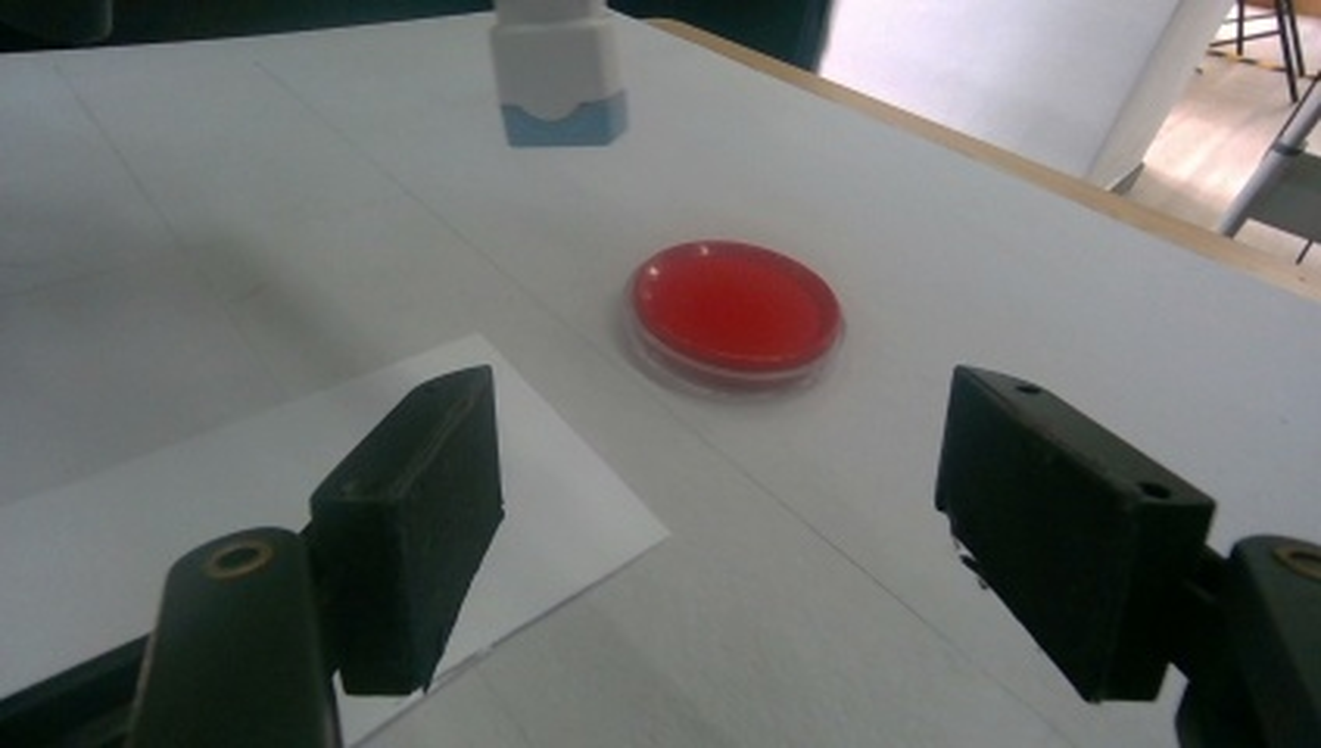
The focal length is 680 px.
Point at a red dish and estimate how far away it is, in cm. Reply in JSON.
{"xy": [736, 310], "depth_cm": 24.2}
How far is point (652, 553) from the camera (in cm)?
17.7
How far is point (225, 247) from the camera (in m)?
0.260
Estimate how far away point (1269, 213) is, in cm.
133.6
